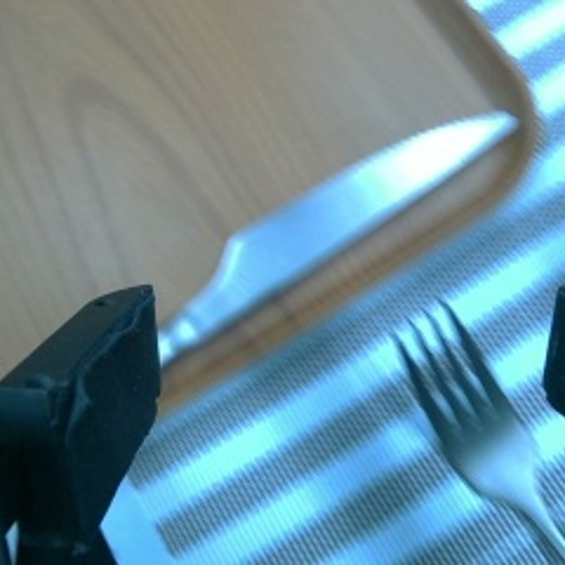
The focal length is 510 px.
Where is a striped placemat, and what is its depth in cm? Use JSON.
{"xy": [293, 474], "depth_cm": 15.3}
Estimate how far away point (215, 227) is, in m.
0.165
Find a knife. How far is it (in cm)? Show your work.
Pixel: (300, 236)
Endpoints: (173, 317), (480, 116)
Apparent size = √((480 - 173)² + (317 - 116)²) = 367 px
True size ≈ 11.7 cm
Distance = focal length · true size / apparent size = 510 · 11.7 / 367 = 16.3 cm
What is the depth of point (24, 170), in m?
0.175
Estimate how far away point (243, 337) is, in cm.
15.7
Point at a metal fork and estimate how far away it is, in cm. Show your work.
Pixel: (486, 441)
Endpoints: (454, 467), (523, 427)
Apparent size = √((523 - 454)² + (467 - 427)²) = 80 px
True size ≈ 2.3 cm
Distance = focal length · true size / apparent size = 510 · 2.3 / 80 = 14.7 cm
